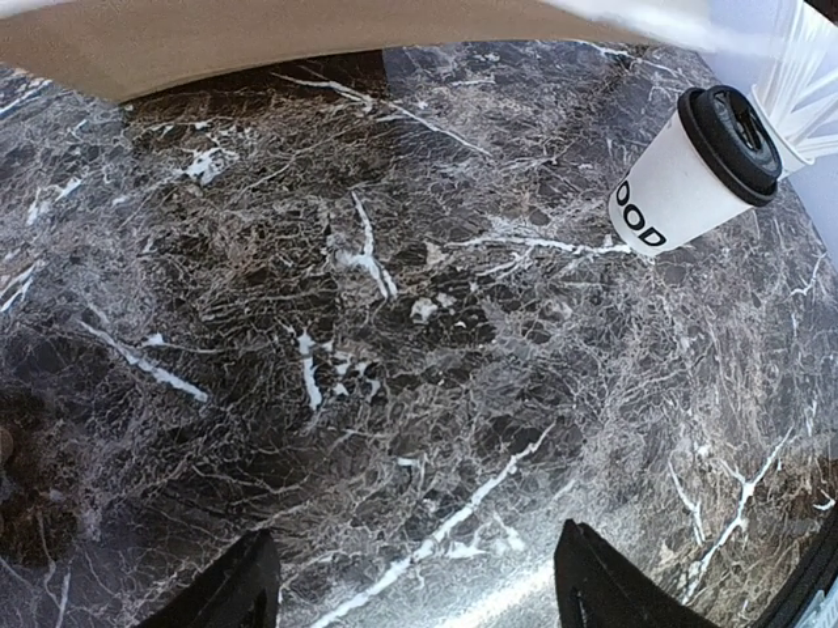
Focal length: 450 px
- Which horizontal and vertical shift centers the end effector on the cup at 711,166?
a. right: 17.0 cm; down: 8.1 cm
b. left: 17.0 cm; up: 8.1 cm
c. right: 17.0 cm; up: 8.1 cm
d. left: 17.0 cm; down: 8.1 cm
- c
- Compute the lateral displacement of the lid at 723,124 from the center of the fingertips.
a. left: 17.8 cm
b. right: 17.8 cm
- b
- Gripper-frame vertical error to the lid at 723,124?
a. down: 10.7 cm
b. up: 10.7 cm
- b
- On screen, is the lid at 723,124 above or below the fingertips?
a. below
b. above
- b
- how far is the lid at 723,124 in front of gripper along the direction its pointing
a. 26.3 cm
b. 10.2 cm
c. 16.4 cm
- c
